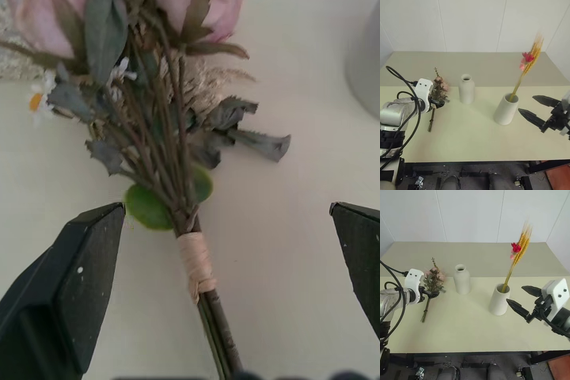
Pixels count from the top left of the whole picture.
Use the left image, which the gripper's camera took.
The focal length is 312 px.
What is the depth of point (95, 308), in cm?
7.4
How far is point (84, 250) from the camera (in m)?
0.07
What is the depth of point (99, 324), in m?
0.08
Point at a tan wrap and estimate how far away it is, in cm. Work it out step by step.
Location: (198, 262)
Opposite edges: (189, 232), (204, 291)
Span in the image = √((204 − 189)² + (291 − 232)²) = 61 px
True span ≈ 2.7 cm
Distance from the camera = focal length × true span ÷ span in the image = 312 × 2.7 ÷ 61 = 13.8 cm
